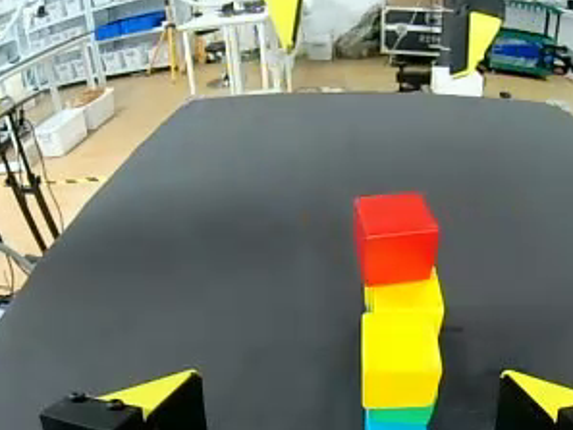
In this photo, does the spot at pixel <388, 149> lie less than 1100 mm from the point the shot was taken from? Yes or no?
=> Yes.
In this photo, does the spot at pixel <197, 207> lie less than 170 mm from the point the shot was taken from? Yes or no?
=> No.
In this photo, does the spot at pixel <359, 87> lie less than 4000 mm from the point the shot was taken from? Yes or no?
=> Yes.
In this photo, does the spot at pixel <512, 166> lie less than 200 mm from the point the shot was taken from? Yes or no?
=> No.
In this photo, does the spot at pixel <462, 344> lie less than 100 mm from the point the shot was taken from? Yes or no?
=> No.
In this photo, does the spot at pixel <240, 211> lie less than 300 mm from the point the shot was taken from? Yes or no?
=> No.
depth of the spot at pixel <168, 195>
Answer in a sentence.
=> The depth is 440 mm.
